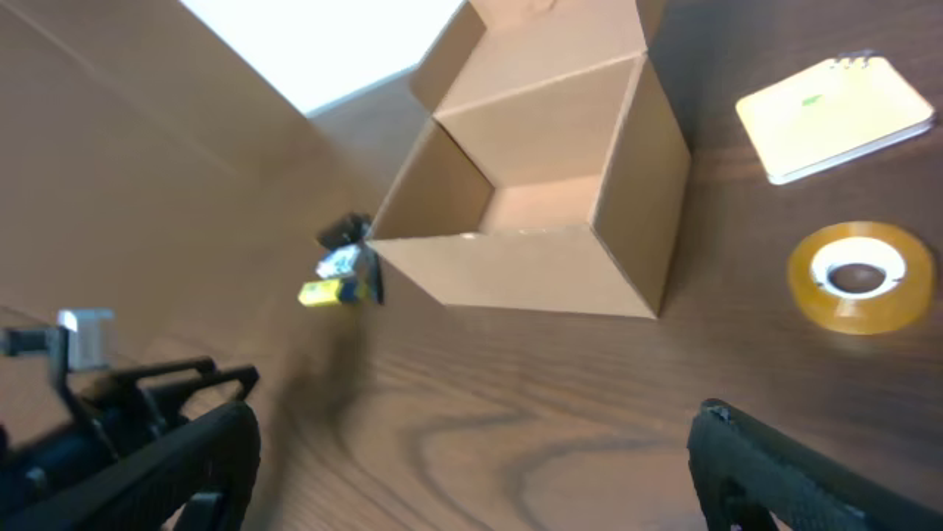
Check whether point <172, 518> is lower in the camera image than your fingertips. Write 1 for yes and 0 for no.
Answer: 1
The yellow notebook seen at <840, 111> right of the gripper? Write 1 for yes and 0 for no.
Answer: 1
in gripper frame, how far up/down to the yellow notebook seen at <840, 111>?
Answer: up 36 mm
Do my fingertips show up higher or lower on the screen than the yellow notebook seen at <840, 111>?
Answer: lower
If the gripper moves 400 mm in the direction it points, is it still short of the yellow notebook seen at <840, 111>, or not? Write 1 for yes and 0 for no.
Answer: 0
